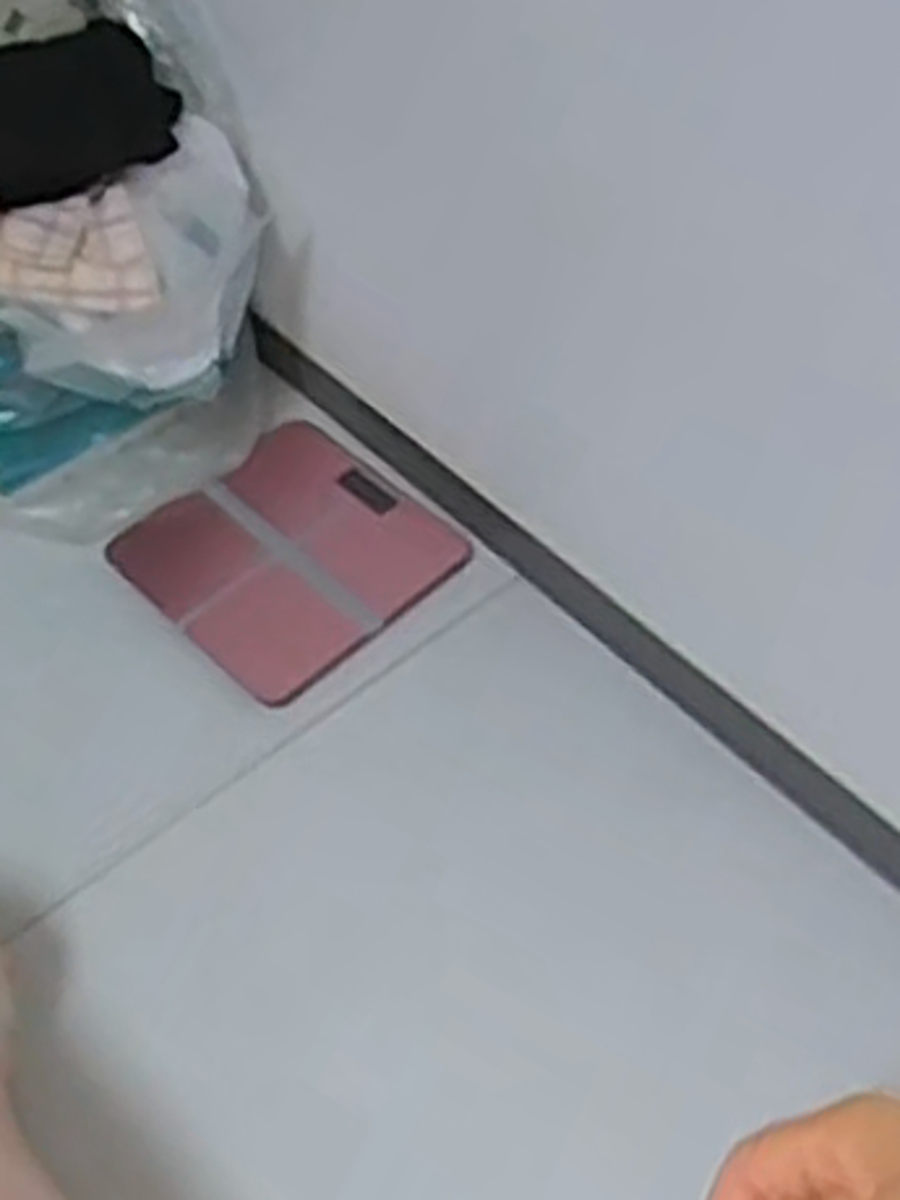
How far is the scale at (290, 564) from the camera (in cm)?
156.5
